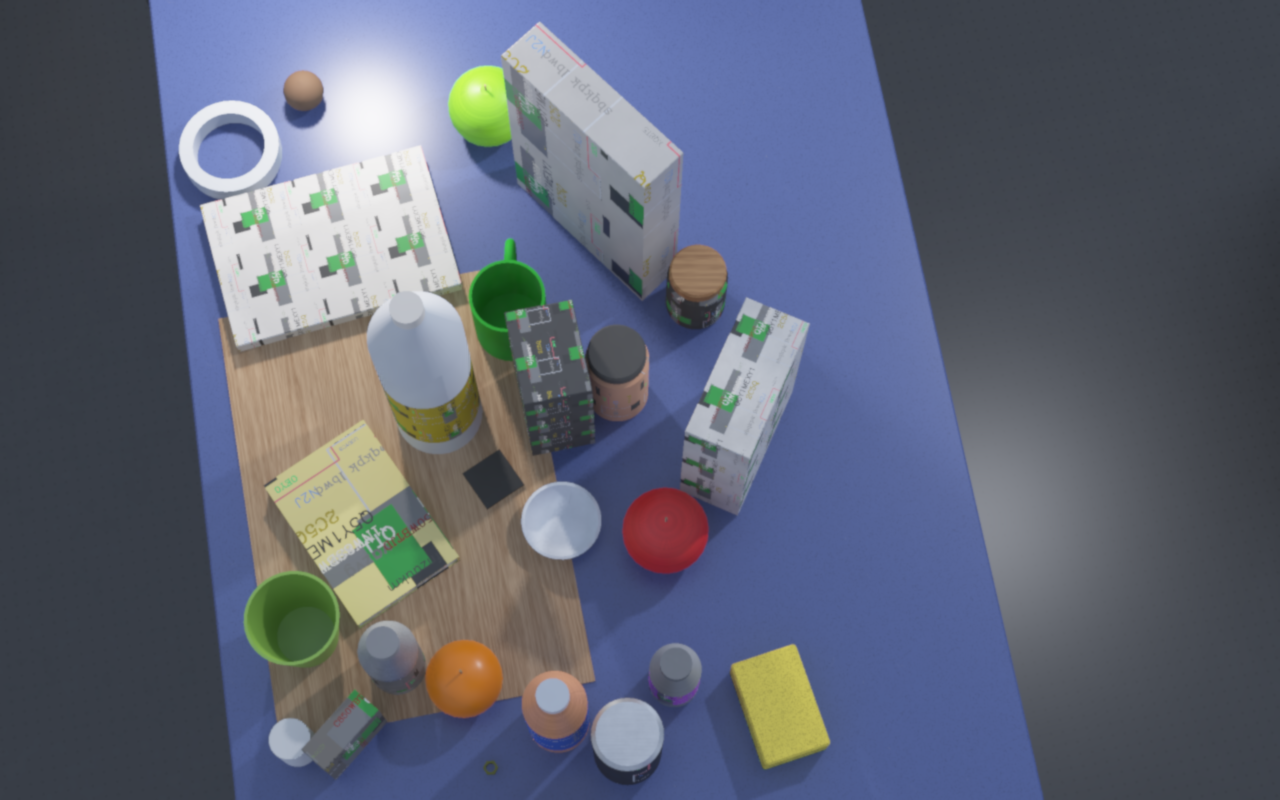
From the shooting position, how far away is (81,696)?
9.376ft

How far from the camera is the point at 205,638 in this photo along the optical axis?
288.4 centimetres

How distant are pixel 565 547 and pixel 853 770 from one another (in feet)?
1.16

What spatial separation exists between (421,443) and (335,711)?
0.933ft

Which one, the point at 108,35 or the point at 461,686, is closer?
the point at 461,686

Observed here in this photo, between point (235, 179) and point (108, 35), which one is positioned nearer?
point (235, 179)

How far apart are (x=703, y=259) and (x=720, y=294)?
3.9 cm

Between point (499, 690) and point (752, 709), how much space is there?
242mm

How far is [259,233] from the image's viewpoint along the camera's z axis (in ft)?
6.72

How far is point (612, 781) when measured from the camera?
189.5 cm

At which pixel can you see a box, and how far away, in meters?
[593, 160], 1.827 meters

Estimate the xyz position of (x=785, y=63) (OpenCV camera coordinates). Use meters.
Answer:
(0.157, -0.363, 2.132)

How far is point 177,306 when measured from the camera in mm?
3038

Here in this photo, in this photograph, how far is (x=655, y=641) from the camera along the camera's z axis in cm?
194.2

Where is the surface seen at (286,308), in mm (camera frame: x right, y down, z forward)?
(-362, -94, 2025)

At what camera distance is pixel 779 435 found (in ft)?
6.58

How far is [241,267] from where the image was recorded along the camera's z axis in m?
2.04

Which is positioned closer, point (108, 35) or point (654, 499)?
point (654, 499)
